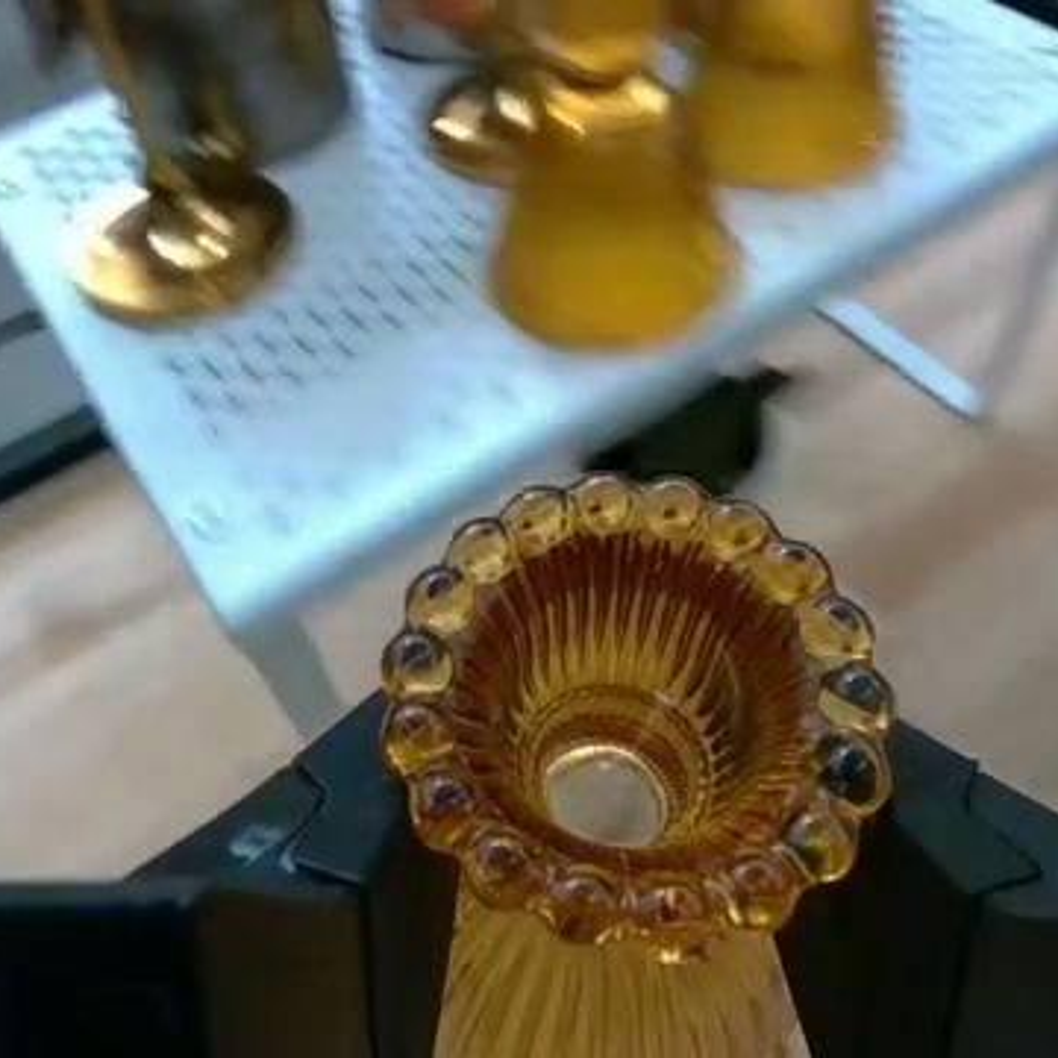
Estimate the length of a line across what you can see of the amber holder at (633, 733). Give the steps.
True span ~ 3.8 cm
Opposite edges: (389, 767), (891, 767)
Span in pixels = 891 - 389 = 502 px
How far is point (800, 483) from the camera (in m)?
0.42
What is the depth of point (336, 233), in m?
0.30
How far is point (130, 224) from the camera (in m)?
0.29
